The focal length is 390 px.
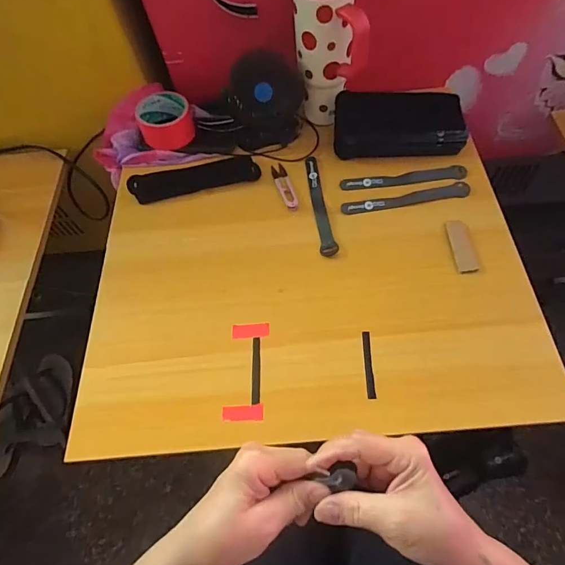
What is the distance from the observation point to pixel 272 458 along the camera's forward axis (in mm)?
297

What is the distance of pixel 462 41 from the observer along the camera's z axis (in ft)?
2.138

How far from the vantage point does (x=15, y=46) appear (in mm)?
693

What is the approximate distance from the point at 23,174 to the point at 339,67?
2.273 feet

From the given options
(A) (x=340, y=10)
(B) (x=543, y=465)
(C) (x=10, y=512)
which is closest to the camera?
(A) (x=340, y=10)

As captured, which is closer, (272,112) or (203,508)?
(203,508)

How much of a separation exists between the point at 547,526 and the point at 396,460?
85.6cm

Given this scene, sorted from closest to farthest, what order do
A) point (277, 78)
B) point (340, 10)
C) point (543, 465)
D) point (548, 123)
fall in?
point (340, 10), point (277, 78), point (548, 123), point (543, 465)

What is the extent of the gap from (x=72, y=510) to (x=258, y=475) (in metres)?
0.905

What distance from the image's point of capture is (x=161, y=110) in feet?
2.333

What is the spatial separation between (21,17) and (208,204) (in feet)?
1.450

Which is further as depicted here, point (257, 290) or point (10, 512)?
point (10, 512)

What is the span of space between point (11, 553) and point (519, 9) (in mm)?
1519

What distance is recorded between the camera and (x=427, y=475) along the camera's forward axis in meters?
0.276

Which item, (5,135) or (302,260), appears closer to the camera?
(302,260)

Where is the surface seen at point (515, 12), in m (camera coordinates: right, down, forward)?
(0.373, -0.429, 0.607)

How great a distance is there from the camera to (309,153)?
2.194 ft

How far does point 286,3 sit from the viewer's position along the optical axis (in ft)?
1.979

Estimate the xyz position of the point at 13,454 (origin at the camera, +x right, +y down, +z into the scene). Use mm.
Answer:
(-687, 442, 1046)

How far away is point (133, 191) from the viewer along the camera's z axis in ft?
2.112

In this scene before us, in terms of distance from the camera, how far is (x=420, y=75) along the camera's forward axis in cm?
69.4

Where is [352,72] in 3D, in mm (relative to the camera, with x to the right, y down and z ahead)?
(108, -317, 588)

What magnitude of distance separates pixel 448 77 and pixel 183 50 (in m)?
0.473
